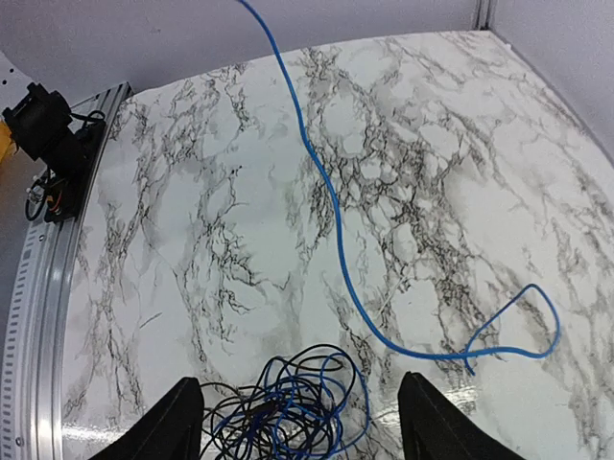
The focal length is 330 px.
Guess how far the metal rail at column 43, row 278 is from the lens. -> That's 33.6 centimeters.
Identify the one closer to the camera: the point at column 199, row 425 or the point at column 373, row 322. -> That's the point at column 199, row 425.
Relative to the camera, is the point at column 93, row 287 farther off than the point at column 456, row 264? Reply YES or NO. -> YES.
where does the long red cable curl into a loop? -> it's blue, looping at the right
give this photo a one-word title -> tangled
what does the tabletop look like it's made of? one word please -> marble
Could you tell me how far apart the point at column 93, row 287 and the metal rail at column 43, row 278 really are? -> They're about 10.2 centimeters apart.
